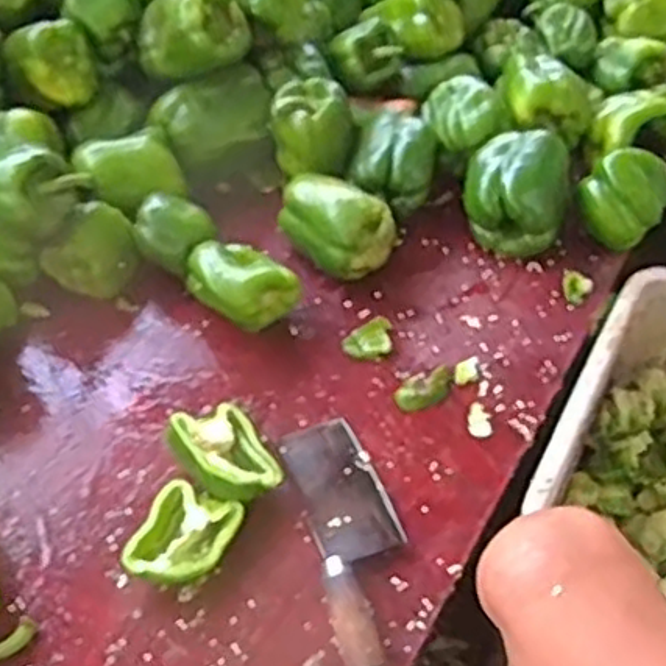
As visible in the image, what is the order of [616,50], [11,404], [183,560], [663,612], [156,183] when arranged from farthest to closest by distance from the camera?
[616,50], [156,183], [11,404], [183,560], [663,612]

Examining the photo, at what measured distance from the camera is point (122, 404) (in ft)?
2.64

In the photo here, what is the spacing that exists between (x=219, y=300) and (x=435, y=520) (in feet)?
0.87

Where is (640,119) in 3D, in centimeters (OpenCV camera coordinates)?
(31.5, -21.7, 96.2)

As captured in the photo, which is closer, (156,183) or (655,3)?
(156,183)

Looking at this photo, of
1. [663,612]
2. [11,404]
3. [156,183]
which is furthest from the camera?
[156,183]

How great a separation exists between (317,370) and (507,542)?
309mm

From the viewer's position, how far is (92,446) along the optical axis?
0.77m

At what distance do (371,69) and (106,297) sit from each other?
35.4cm

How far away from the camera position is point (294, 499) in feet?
2.42

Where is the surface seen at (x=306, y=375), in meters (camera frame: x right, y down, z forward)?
(-0.023, 0.038, 0.830)

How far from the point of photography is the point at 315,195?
2.836ft

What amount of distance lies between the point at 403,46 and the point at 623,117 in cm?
23.6

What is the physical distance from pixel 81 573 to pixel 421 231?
18.28 inches

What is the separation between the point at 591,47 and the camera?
1.04 meters

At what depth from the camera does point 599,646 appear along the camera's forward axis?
1.701 feet

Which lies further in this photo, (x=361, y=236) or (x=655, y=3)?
(x=655, y=3)

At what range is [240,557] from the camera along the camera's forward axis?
2.327ft

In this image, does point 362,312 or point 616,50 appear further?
point 616,50

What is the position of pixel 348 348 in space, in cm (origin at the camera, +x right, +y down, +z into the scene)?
(1.5, 1.5, 83.8)

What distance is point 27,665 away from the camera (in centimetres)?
65.2

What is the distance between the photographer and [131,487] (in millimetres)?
750

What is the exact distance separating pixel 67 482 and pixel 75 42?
406mm
